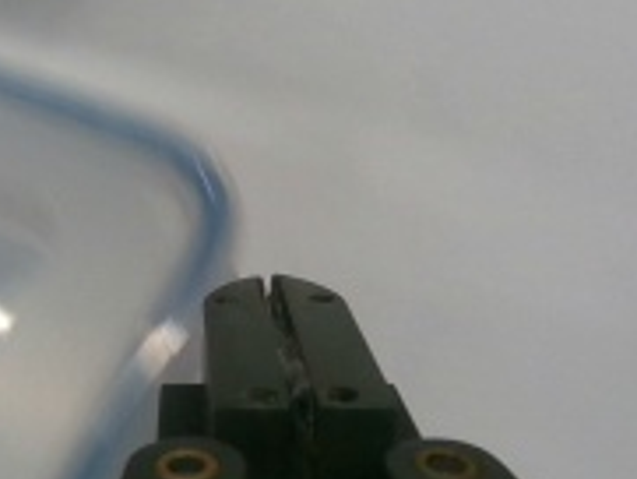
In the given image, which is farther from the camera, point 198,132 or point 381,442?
point 198,132

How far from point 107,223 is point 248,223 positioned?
39mm

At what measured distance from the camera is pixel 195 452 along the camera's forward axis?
72 mm

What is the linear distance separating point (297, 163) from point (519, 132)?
64mm

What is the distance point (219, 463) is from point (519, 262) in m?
0.154

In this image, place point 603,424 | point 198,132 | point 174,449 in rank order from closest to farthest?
point 174,449
point 603,424
point 198,132

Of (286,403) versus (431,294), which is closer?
(286,403)

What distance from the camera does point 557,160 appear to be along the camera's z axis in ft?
0.747

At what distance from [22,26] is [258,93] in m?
0.080

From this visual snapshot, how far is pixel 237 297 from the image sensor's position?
117 millimetres

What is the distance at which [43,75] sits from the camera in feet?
0.755

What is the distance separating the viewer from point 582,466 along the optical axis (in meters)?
0.187

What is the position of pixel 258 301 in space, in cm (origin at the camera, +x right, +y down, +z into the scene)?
(-0.9, 0.9, 11.6)

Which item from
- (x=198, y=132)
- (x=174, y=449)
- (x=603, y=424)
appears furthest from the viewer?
(x=198, y=132)

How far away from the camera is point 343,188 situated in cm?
21.8

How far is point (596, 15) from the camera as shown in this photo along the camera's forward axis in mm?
254

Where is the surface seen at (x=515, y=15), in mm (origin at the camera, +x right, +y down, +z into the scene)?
(59, -68, 253)

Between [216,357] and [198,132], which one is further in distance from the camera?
[198,132]

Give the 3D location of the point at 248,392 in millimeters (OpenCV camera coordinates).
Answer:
(-8, 17, 82)

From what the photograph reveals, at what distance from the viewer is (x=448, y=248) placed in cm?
21.2

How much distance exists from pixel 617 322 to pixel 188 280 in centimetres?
11.0

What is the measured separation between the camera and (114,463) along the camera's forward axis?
0.179m

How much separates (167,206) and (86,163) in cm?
2.8
